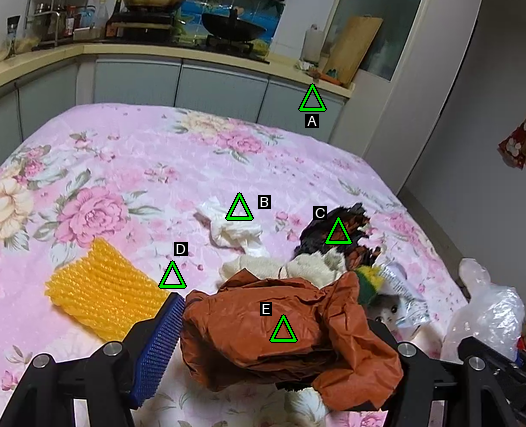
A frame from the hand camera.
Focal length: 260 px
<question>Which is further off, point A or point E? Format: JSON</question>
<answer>{"answer": "point A"}</answer>
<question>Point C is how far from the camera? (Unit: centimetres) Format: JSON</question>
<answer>{"answer_cm": 22.3}</answer>
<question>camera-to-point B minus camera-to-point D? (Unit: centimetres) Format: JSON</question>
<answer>{"answer_cm": 9.7}</answer>
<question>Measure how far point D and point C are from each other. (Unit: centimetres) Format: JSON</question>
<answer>{"answer_cm": 14.4}</answer>
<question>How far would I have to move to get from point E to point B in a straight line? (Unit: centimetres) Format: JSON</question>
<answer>{"answer_cm": 22.1}</answer>
